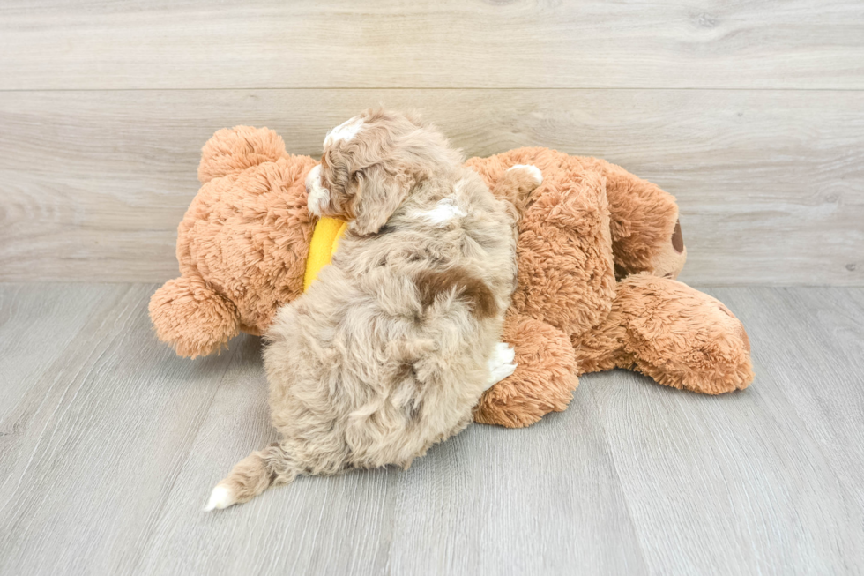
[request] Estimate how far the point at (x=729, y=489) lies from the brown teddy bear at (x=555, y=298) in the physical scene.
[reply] Around 20.1 centimetres.
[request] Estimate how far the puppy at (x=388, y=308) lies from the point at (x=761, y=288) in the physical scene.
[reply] Around 47.8 centimetres.
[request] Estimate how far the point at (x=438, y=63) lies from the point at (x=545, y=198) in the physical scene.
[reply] Around 17.8 centimetres.
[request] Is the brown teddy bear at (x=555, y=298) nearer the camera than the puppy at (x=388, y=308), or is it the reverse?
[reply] The puppy.
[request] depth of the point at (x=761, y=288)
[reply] Around 81.0 centimetres.
